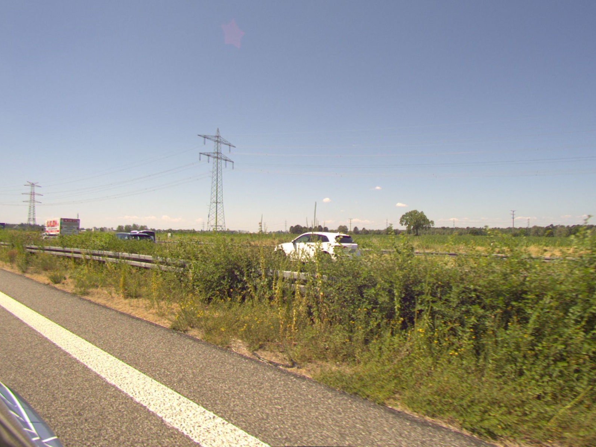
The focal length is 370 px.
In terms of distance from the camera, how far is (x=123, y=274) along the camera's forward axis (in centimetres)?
1086

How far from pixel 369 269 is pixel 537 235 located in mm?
1968

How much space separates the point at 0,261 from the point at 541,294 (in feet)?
73.6

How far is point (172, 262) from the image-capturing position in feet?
27.3

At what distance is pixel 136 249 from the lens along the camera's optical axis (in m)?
9.95

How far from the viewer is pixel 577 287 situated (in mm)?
3179

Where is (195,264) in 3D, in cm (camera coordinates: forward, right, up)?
(765, -208, -81)

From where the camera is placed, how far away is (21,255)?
18103 mm

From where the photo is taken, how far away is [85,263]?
14.2 meters

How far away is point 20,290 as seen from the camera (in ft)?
31.0

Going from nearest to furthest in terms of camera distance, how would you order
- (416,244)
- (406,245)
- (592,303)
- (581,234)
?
(592,303) < (581,234) < (416,244) < (406,245)

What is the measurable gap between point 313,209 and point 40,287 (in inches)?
335

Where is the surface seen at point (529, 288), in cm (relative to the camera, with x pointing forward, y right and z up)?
(351, 224, -61)

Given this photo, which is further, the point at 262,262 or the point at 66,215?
the point at 66,215

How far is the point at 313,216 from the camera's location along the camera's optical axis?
5277 mm

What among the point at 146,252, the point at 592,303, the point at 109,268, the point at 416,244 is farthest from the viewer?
the point at 109,268

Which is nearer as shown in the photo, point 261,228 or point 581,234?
point 581,234

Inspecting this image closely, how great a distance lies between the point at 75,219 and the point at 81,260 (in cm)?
4914

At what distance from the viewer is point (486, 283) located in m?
3.84

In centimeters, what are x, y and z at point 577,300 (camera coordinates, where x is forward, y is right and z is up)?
(318, 247, -66)

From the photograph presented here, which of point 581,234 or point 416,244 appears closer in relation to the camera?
point 581,234

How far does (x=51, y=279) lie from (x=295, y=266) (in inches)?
318

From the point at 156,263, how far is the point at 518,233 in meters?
6.52
